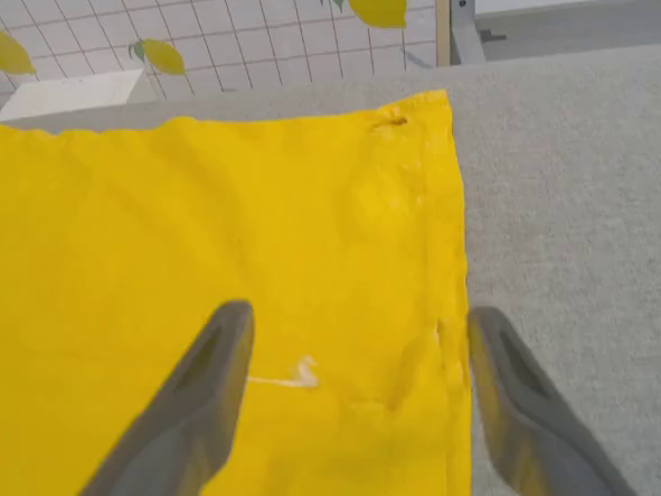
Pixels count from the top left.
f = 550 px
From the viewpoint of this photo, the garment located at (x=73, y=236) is twenty-six centimetres away.
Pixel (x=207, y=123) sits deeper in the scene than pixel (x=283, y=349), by eleven centimetres.
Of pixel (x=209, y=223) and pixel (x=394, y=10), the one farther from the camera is pixel (x=394, y=10).
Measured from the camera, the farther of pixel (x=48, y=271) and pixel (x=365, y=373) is pixel (x=48, y=271).
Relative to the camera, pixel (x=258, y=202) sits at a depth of twenty-six centimetres.
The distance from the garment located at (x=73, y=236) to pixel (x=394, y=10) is sixty-four centimetres.
